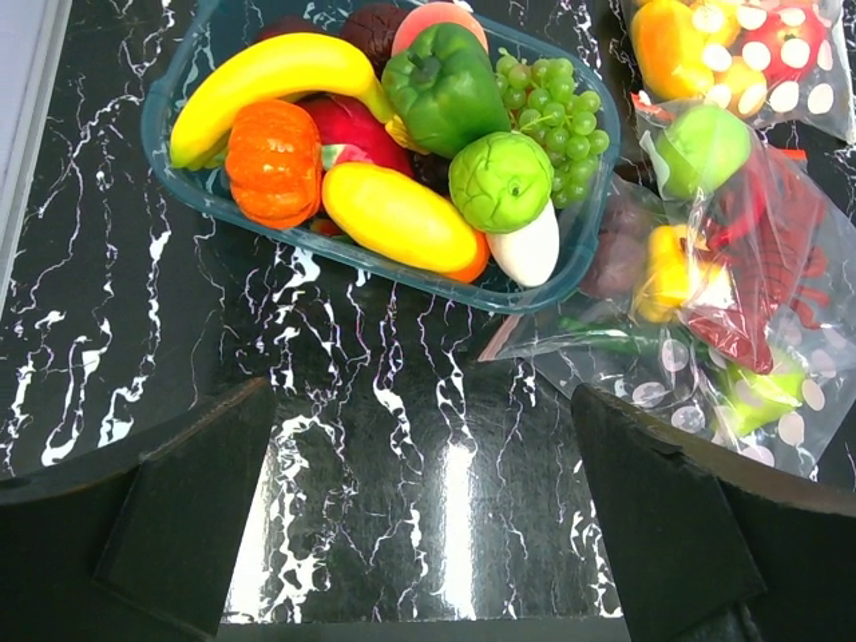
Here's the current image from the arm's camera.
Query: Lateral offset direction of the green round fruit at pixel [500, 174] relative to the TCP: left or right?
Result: right
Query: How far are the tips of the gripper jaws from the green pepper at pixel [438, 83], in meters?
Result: roughly 0.250 meters
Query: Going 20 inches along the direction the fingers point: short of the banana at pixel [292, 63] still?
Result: no
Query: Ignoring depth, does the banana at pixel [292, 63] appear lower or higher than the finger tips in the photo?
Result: higher
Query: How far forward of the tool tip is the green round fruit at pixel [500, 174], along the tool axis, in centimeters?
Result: roughly 19.7 centimeters
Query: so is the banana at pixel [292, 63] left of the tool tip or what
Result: yes
